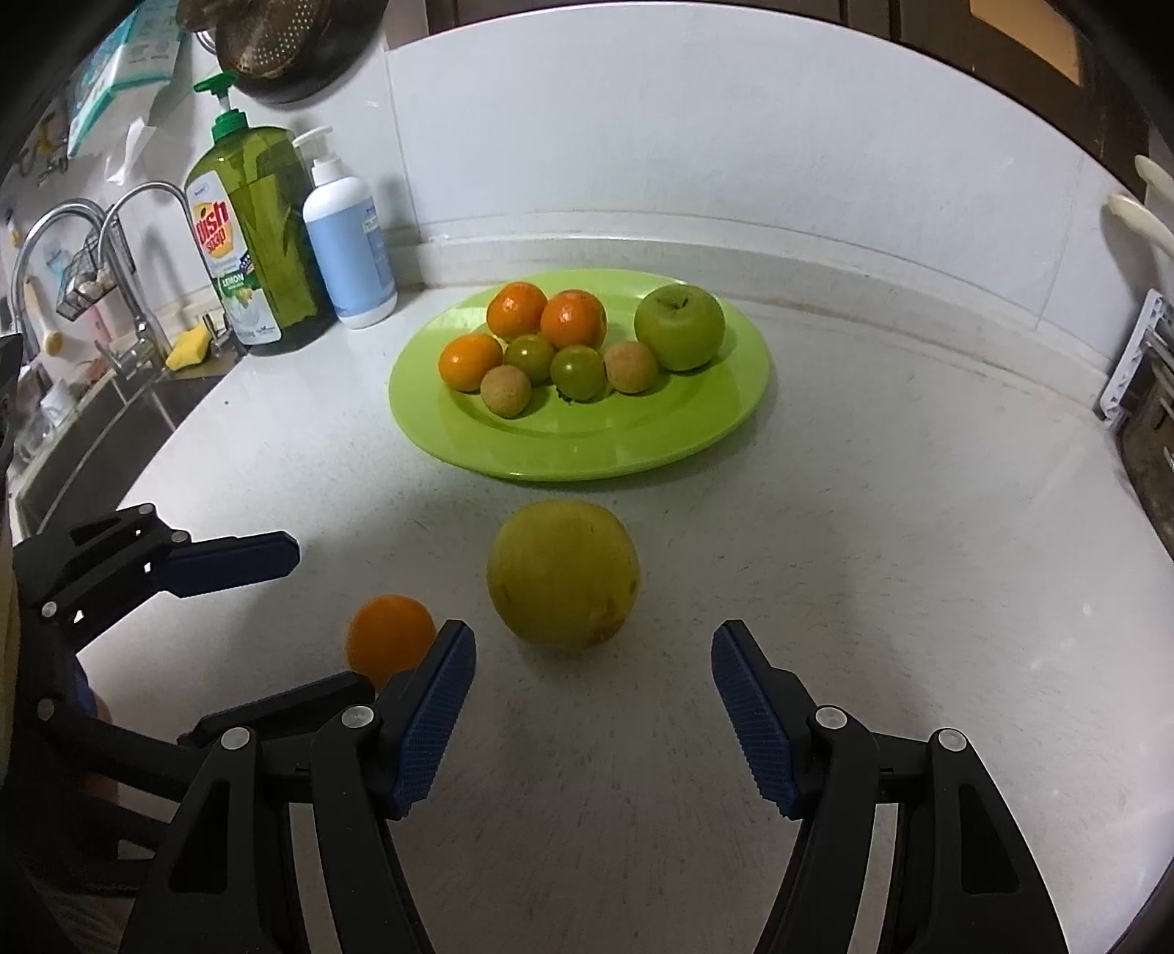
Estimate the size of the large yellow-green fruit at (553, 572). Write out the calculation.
Actual span ≈ 4.8 cm
Edges: (488, 559), (638, 589)
Apparent span = √((638 - 488)² + (589 - 559)²) = 153 px
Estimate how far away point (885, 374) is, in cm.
25.8
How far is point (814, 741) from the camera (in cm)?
6.9
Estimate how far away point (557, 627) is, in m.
0.13
